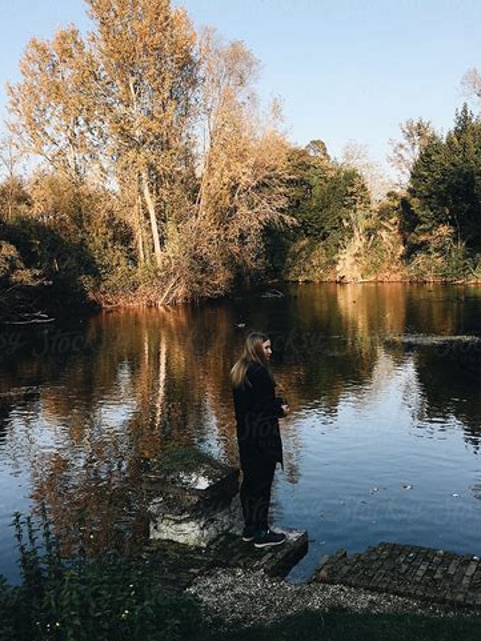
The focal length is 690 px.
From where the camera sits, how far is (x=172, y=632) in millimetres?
5521

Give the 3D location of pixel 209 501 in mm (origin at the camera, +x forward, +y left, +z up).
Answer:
(8400, 369, -2188)

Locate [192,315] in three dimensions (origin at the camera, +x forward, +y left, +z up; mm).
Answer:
(40094, 2783, 319)

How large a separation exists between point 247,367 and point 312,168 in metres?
61.1

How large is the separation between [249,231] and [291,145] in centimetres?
1665

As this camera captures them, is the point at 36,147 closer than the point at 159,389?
No

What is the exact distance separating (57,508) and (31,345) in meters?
20.0

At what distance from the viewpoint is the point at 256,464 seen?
8273 mm

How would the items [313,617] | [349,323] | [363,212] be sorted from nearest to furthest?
[313,617] → [349,323] → [363,212]

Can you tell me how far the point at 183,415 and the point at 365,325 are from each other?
17.0 metres

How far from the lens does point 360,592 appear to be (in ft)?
23.1

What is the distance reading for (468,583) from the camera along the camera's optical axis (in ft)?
23.3

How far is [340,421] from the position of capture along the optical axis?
1604 centimetres

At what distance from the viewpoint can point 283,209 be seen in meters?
64.7

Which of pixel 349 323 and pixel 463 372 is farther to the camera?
pixel 349 323

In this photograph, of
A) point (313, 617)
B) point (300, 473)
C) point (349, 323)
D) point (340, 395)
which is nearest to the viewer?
point (313, 617)

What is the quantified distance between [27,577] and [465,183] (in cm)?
5279

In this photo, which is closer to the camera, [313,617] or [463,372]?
[313,617]

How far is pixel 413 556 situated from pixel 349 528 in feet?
6.97

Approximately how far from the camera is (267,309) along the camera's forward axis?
40641 mm

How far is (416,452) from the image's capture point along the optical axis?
13.7 metres

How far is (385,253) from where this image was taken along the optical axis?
2485 inches

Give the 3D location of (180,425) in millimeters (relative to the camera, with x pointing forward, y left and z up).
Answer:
(15674, 1354, -2376)
